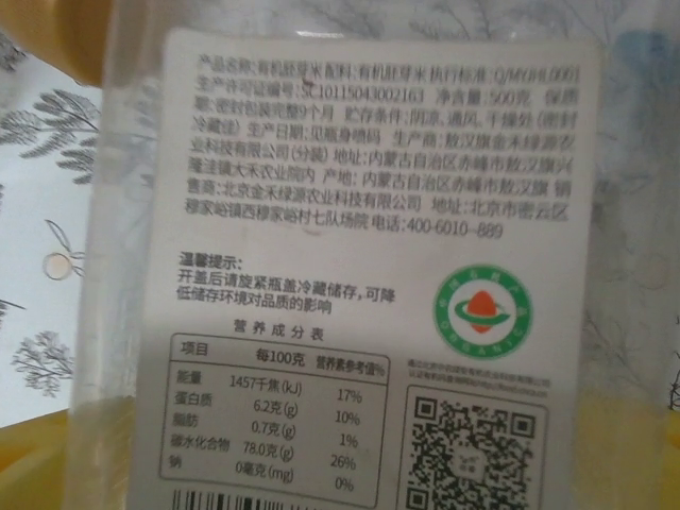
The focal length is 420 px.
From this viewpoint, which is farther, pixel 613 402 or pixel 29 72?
pixel 29 72

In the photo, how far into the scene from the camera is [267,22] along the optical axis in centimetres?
11.2

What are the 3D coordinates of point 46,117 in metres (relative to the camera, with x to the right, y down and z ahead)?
(-0.087, -0.040, 0.120)

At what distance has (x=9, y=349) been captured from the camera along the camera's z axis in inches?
4.72

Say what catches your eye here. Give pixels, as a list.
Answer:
- white-labelled bottle (372, 265)

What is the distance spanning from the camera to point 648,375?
98 millimetres

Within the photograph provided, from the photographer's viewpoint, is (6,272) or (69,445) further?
(6,272)

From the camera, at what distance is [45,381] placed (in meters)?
0.12

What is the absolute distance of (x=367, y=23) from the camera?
0.358 feet

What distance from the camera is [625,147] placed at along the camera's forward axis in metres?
0.10

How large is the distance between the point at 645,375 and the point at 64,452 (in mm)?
123

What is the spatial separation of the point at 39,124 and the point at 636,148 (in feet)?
0.53

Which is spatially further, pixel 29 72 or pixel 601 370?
pixel 29 72

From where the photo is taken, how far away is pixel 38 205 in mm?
120

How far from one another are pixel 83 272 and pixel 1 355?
3.6cm

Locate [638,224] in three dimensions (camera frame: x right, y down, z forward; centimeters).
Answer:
(7.2, -0.7, 10.0)

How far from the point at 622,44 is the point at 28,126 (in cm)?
16.3

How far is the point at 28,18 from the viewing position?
81mm
